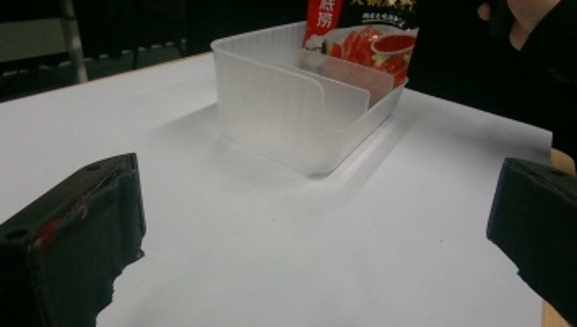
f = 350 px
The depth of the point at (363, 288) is 22.7 centimetres.
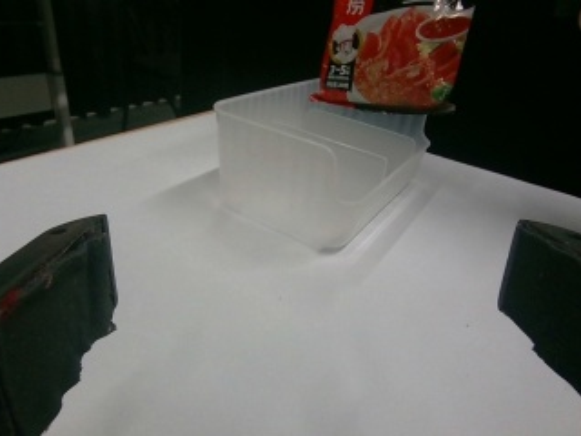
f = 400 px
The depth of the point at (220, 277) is 28.5 centimetres.
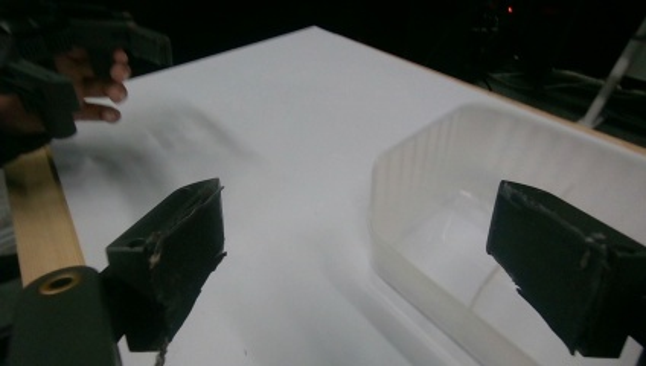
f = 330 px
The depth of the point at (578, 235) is 6.6 centimetres.
